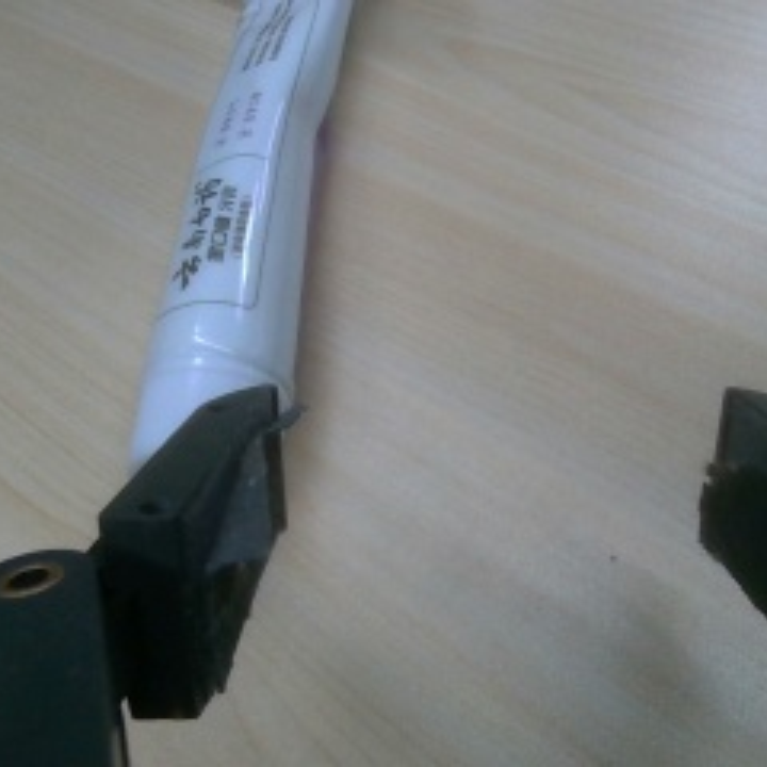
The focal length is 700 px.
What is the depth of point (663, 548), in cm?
13.6
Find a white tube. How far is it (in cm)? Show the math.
Location: (225, 333)
Edges: (184, 224), (304, 246)
Size in the image = √((304 - 184)² + (246 - 224)²) = 122 px
Real size ≈ 2.6 cm
Distance = focal length · real size / size in the image = 700 · 2.6 / 122 = 14.9 cm
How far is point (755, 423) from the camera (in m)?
0.087
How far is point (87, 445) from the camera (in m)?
0.158
